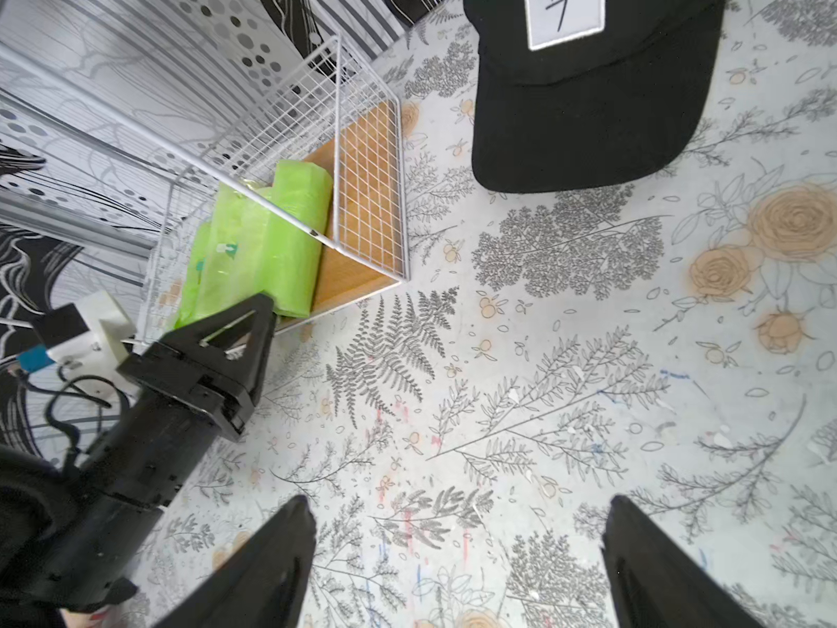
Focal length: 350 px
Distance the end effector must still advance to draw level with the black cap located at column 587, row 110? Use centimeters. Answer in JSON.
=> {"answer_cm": 20.5}
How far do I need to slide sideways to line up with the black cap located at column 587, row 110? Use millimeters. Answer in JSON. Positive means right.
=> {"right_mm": 83}
